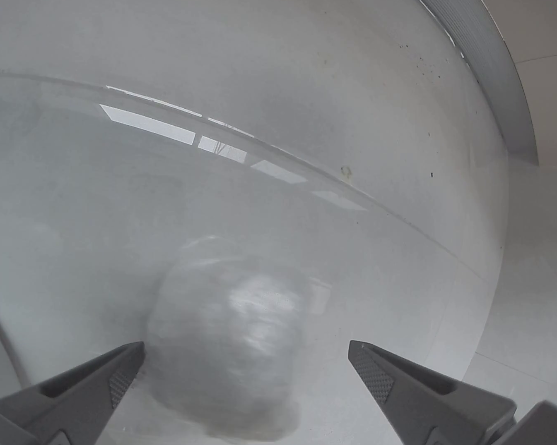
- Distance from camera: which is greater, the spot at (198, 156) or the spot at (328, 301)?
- The spot at (328, 301).
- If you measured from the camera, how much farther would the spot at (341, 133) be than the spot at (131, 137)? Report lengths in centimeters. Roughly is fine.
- Approximately 6 cm.
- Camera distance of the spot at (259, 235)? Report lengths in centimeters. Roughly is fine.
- Approximately 12 cm.
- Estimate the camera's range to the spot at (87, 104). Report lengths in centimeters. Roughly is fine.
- Approximately 8 cm.
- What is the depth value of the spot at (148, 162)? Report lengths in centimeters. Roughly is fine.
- Approximately 9 cm.
